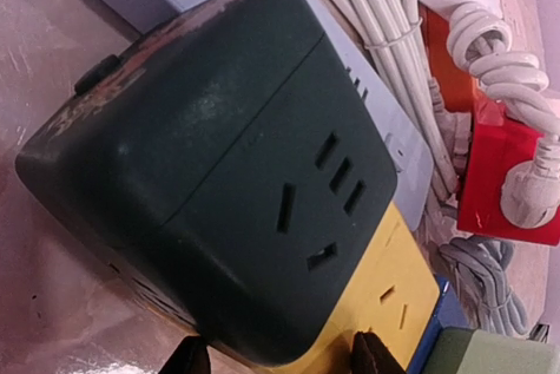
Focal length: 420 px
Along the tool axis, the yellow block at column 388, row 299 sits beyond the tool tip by 1.4 cm.
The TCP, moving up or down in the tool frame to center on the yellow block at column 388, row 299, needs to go 0.3 cm up.
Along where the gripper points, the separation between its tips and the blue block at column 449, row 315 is 2.9 cm.
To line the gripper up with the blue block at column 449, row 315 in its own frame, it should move 6.2 cm right and 2.5 cm down.
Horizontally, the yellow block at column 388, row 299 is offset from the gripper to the right.
